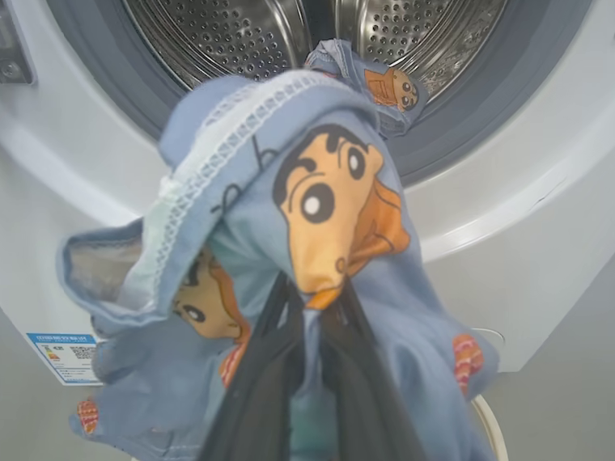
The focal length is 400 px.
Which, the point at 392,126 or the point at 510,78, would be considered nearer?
the point at 510,78

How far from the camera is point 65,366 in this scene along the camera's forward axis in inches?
17.35

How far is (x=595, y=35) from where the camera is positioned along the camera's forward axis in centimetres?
23.0

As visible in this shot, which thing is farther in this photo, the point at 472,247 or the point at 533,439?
the point at 533,439

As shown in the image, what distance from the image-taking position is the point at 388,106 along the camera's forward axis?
1.052 ft

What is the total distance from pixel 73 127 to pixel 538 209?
1.148 ft

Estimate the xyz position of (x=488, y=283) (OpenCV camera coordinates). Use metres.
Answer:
(0.172, 0.051, 0.368)

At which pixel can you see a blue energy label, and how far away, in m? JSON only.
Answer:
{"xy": [69, 355], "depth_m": 0.422}

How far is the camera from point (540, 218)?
0.313 meters

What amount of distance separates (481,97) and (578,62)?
64 mm

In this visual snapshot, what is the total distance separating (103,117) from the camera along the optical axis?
0.258 metres

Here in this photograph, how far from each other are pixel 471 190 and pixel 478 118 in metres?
0.065

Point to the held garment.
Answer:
(290, 247)

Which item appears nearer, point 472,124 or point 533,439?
point 472,124

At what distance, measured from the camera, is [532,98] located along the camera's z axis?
0.260 meters

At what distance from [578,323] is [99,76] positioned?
2.222ft

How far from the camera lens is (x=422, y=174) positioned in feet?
0.989

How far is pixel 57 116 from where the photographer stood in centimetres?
25.5

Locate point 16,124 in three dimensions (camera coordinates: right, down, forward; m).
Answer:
(-0.190, -0.069, 0.252)
